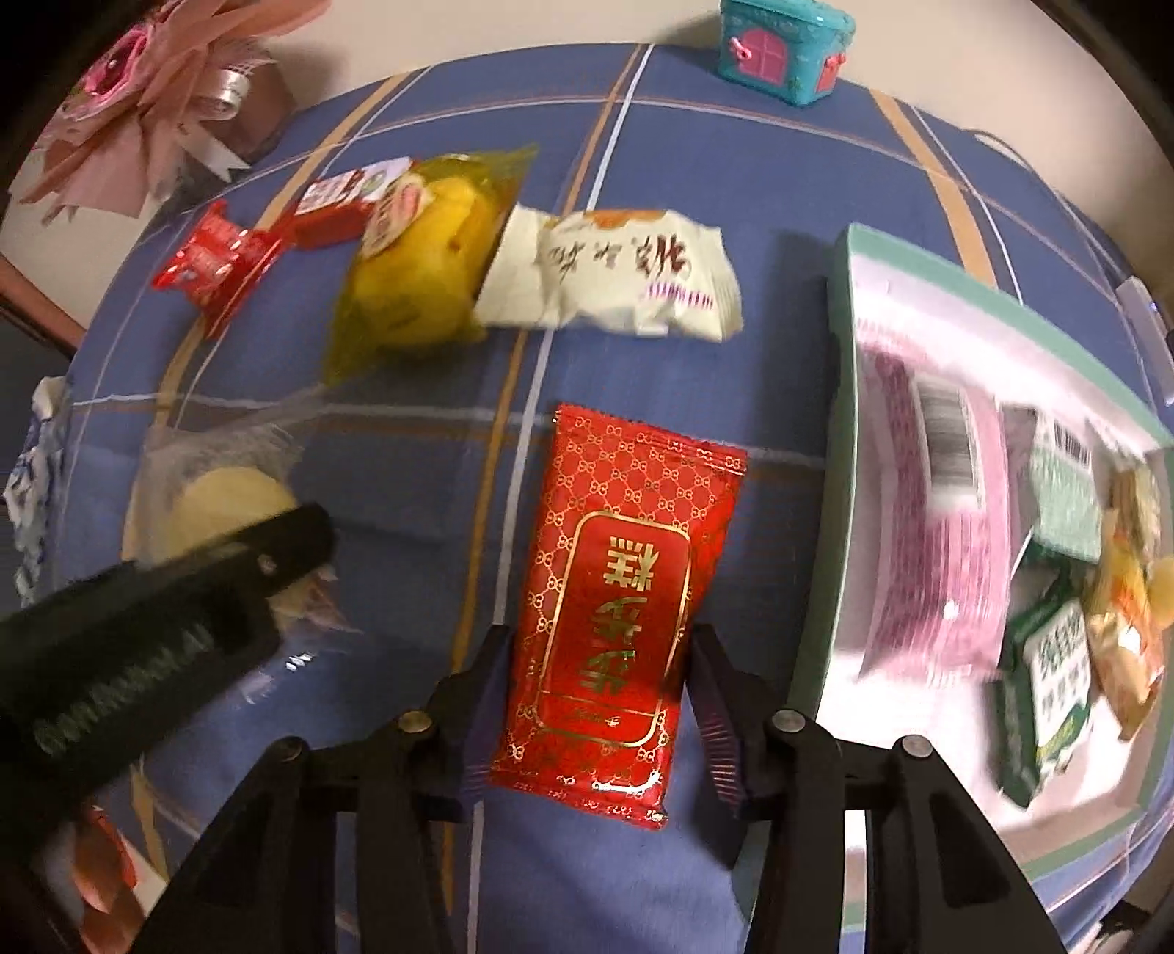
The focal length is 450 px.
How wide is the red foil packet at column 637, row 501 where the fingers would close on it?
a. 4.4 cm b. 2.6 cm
a.
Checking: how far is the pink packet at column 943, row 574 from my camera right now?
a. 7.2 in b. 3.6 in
b.
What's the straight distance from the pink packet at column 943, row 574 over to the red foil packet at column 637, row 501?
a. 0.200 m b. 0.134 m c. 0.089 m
c.
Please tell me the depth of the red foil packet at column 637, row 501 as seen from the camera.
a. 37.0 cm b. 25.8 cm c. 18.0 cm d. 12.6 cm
d.
